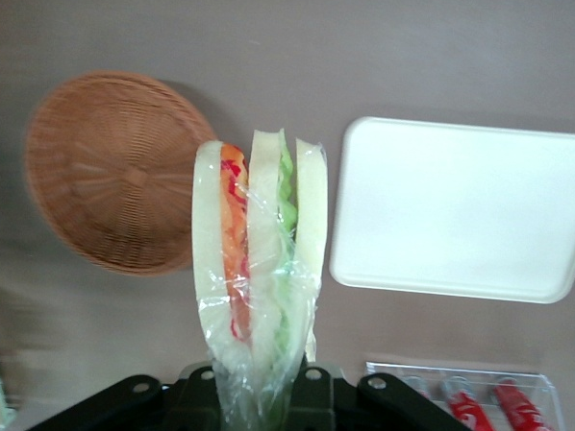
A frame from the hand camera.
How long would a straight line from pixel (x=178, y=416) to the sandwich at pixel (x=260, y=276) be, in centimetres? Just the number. 4.8
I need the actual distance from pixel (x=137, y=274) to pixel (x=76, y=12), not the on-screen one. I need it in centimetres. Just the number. 37.4
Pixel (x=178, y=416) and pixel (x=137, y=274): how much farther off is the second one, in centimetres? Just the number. 48.4
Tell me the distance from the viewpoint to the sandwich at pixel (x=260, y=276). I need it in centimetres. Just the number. 12.5
